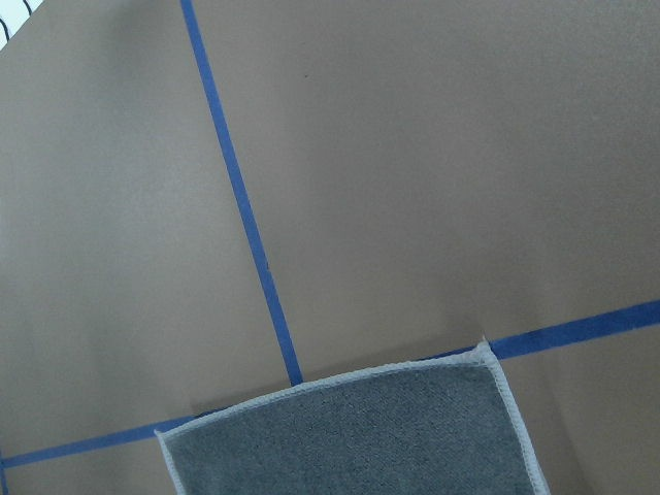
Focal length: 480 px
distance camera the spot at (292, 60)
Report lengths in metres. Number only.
0.304
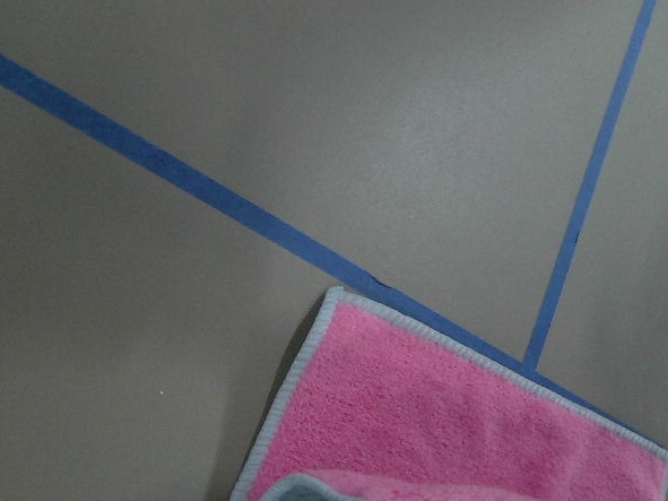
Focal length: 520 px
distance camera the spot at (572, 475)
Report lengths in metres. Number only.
0.278
